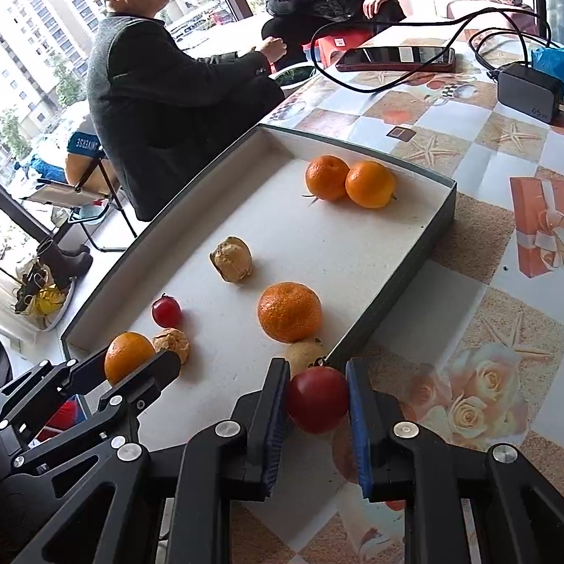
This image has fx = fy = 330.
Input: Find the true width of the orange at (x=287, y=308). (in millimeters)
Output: About 37mm across.
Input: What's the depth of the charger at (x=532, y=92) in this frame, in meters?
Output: About 0.22m from the camera.
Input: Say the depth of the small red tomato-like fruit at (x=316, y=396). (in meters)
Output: I'd estimate 0.10m.
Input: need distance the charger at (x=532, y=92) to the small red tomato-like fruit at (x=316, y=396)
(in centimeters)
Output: Best guess: 32cm.
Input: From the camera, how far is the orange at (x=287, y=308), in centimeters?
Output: The depth is 18cm.
